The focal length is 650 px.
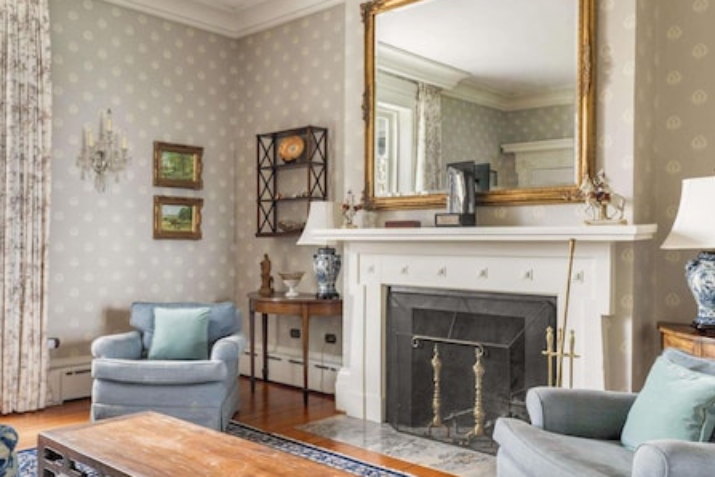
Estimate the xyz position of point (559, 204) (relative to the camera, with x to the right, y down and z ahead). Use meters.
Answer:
(1.12, -0.19, 3.76)

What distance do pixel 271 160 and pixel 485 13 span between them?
2286 millimetres

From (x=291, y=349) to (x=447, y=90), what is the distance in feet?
8.27

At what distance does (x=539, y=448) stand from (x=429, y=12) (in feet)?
9.75

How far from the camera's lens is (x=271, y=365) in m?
5.62

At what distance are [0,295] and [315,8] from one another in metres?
3.25

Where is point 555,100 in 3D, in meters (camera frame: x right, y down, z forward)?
(1.11, -0.78, 3.80)

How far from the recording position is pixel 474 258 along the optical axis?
402cm

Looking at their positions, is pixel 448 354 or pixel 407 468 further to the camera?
pixel 448 354

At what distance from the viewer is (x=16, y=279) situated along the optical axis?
4.33m

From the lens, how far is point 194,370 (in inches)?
149

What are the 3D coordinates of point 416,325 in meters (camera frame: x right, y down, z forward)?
(0.38, 0.57, 4.32)

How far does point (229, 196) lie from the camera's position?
595 centimetres

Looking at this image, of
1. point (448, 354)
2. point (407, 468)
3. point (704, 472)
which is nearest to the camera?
point (704, 472)

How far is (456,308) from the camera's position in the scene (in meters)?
4.13

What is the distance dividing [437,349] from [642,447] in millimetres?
2247

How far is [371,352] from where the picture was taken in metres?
4.46

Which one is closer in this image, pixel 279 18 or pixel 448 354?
pixel 448 354

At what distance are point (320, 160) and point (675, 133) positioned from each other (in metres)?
2.57

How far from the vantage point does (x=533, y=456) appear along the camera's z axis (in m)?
2.28

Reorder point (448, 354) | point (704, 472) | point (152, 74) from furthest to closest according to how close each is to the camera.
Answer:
point (152, 74) > point (448, 354) > point (704, 472)

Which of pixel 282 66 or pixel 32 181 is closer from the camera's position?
pixel 32 181

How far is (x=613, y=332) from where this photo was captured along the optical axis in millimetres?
3518
